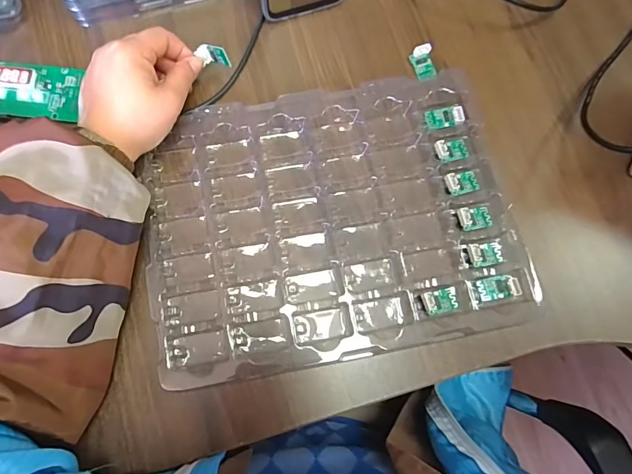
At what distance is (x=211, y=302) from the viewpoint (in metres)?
0.312

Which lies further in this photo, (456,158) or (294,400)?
(456,158)

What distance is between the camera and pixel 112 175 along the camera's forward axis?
264 millimetres

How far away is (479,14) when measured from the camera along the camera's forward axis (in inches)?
15.57

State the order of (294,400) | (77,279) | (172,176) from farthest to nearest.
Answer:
(172,176)
(294,400)
(77,279)

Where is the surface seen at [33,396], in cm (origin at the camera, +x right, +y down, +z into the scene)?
(-17.0, 9.6, 23.8)

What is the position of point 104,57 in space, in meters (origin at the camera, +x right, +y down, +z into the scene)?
(-0.148, -0.125, 0.282)

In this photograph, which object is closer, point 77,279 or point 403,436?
point 77,279

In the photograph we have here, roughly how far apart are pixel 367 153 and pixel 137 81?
0.185 m

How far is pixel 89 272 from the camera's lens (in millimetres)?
258

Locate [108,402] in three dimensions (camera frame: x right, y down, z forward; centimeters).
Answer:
(-14.8, 11.8, 28.8)

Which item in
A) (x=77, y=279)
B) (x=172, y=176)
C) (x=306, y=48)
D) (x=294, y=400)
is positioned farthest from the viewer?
(x=306, y=48)

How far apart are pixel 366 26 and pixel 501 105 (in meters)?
0.137

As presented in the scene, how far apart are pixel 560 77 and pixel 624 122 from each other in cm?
6.5

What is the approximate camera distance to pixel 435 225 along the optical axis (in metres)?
0.346

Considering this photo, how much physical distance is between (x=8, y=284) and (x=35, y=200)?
0.051 m

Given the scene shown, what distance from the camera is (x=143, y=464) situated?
0.282m

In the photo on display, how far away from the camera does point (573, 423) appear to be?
445mm

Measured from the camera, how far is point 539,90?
38.4cm

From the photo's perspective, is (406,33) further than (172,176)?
Yes

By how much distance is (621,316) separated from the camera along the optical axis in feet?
1.139

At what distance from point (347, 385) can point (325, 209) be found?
0.435ft

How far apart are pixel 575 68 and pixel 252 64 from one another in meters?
0.285
